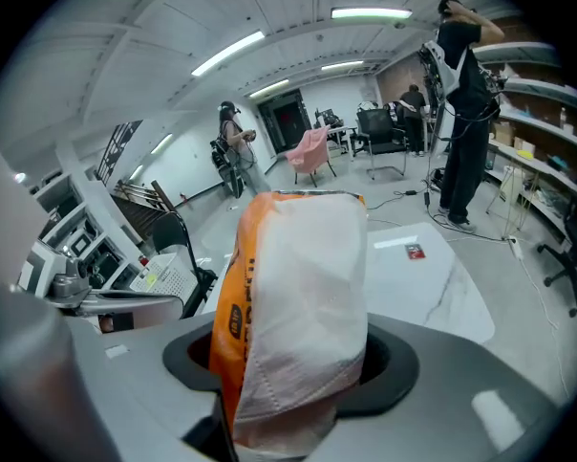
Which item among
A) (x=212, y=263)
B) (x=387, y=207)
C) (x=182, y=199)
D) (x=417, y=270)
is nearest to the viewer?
(x=417, y=270)

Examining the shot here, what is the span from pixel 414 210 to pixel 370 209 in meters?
0.436

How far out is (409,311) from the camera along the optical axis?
287 mm

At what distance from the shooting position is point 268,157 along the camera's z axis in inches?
198.02

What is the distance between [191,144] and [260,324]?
554.3 cm

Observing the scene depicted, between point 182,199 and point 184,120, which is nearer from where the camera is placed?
point 184,120

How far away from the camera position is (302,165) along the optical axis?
2159mm

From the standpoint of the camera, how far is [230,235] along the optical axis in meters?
1.935

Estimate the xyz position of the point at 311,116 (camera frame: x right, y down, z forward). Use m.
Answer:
(0.906, -4.449, 4.768)

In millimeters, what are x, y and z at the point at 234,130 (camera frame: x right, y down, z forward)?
(-659, -1246, 1532)

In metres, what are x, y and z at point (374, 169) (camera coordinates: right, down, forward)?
(1.448, -1.040, 2.133)

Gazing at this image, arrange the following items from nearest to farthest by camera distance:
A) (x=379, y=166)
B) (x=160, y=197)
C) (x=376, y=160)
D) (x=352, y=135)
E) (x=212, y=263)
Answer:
(x=212, y=263), (x=379, y=166), (x=376, y=160), (x=352, y=135), (x=160, y=197)

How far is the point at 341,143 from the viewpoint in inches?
153.98

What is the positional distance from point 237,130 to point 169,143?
14.104ft

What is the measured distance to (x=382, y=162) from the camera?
7.648 feet

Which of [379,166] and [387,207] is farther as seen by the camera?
[379,166]

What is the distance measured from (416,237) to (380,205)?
1074 millimetres

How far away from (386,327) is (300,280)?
62 millimetres

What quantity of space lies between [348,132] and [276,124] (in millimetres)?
4380

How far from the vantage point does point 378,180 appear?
5.937ft

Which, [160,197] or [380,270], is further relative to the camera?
[160,197]

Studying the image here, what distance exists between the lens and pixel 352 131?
9.304ft

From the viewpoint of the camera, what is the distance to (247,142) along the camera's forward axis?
1.704 meters
